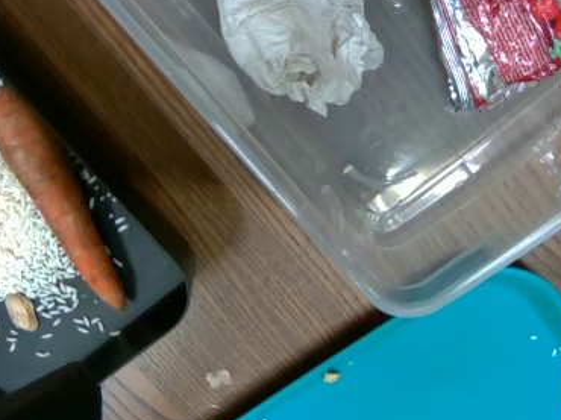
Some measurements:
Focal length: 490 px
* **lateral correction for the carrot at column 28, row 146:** left
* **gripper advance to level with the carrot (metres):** 0.155
